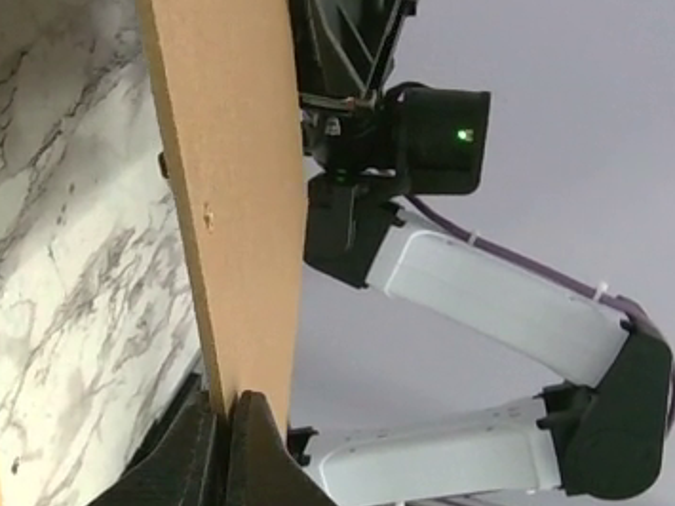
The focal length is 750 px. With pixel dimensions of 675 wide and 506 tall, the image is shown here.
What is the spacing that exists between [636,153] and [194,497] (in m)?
0.710

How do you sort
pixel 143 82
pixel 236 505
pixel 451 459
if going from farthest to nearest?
pixel 451 459, pixel 143 82, pixel 236 505

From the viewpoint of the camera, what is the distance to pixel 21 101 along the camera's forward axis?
32.2 centimetres

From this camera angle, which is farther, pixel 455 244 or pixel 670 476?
pixel 670 476

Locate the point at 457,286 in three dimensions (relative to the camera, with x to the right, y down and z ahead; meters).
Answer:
(0.083, 0.024, 0.535)

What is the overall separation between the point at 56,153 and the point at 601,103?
0.519m

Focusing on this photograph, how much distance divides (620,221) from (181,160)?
0.706m

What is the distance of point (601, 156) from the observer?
0.732 m

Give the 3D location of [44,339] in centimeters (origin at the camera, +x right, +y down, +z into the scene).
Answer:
(-16.0, 4.7, 39.0)

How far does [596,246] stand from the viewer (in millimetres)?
773

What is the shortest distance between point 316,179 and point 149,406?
23.8 centimetres

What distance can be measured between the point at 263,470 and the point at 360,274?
1.437 ft

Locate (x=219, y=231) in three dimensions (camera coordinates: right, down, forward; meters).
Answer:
(-0.023, -0.004, 0.143)

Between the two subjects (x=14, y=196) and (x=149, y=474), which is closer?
(x=149, y=474)

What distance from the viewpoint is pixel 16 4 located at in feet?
0.996

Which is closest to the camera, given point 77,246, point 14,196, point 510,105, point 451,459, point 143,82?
point 14,196

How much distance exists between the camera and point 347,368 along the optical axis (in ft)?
2.991

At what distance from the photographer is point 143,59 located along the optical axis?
44.0 cm

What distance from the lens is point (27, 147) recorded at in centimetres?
33.5

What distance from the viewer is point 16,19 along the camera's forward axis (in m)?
0.307

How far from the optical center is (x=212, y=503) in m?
0.097

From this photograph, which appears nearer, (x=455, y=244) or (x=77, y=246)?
(x=77, y=246)

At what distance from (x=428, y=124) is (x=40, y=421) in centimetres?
31.1
